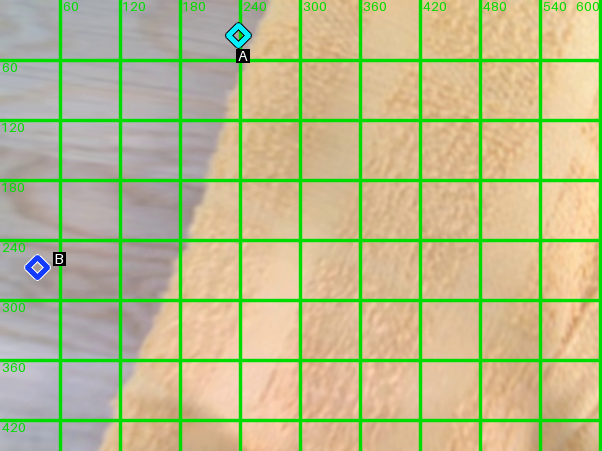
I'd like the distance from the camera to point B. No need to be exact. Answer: 16 cm
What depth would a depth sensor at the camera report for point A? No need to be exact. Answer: 17 cm
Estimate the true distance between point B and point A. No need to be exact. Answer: 9 cm
